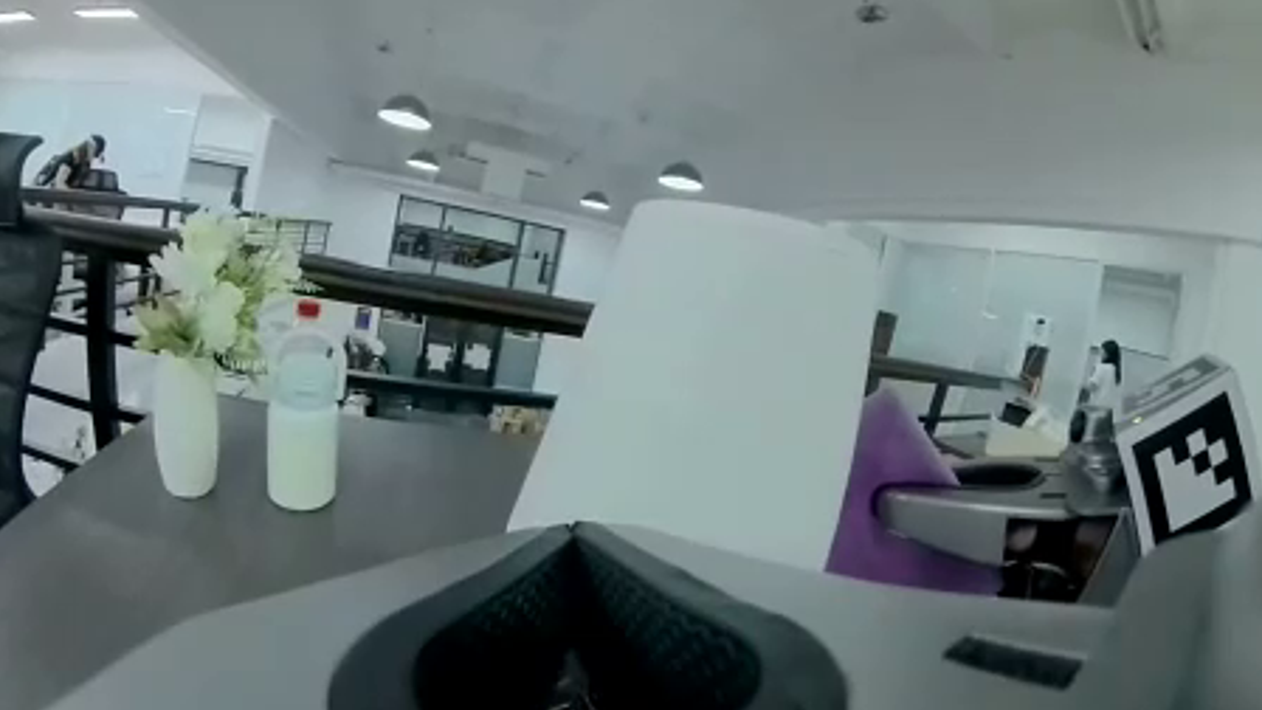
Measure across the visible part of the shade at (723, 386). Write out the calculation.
Physical size ≈ 11.5 cm
Endpoints: (576, 355), (858, 415)
Size in the image = √((858 - 576)² + (415 - 355)²) = 288 px
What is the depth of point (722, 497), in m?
0.141
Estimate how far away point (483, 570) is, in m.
0.082
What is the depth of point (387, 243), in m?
6.315
